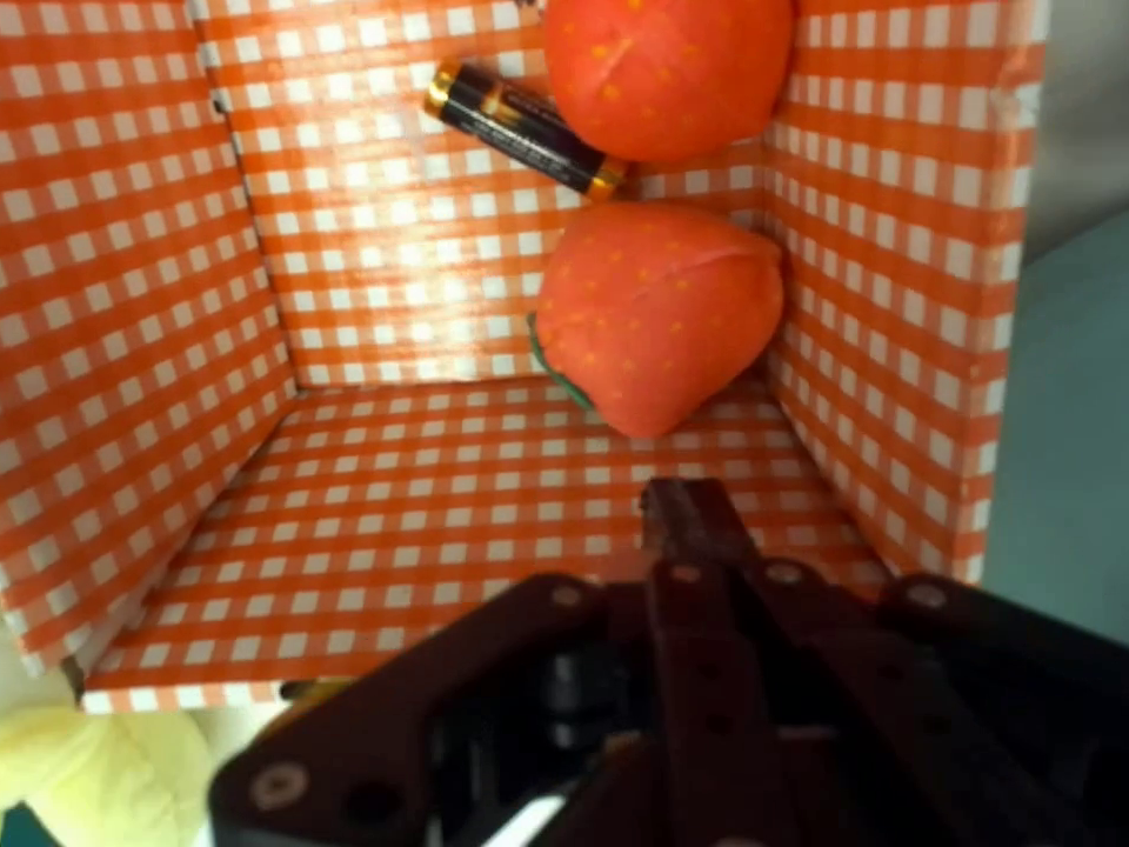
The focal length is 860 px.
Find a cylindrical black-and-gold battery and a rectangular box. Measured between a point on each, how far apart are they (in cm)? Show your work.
Cylindrical black-and-gold battery: pixel (520, 127), depth ≈ 20.5 cm
Rectangular box: pixel (47, 271), depth ≈ 17.3 cm
Difference across the image ≈ 10.3 cm
Depth difference = 20.5 - 17.3 = 3.2 cm
Total distance = √(difference across the image² + depth difference²) = √(10.3² + 3.2²) = 10.8 cm
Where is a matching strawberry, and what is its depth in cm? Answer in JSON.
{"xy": [670, 74], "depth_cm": 17.7}
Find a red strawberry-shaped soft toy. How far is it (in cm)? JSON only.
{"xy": [657, 311], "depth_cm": 19.1}
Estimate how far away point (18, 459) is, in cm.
16.6
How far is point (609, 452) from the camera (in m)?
0.219
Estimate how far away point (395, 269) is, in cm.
23.9
